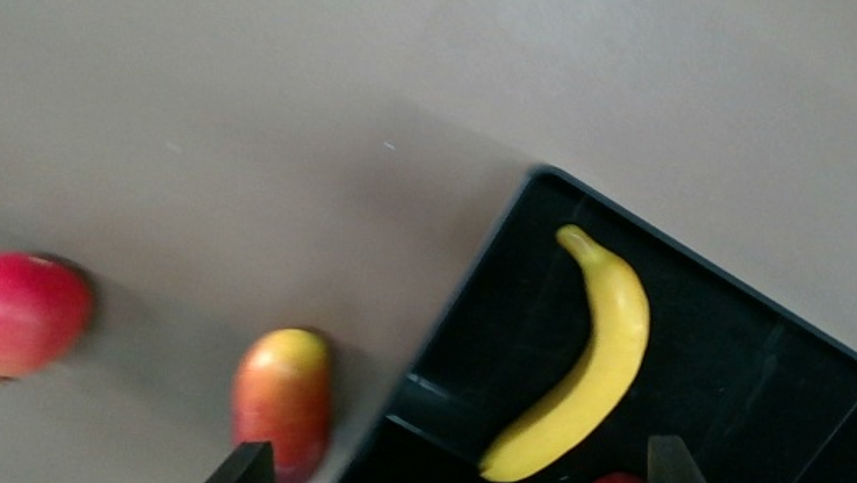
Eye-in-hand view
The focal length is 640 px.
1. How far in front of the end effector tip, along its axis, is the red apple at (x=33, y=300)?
Approximately 23.0 centimetres
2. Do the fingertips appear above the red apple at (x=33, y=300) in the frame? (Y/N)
N
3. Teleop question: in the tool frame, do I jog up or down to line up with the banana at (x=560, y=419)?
Down
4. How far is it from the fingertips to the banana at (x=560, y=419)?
Approximately 27.8 centimetres
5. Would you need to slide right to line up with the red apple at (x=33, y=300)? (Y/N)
N
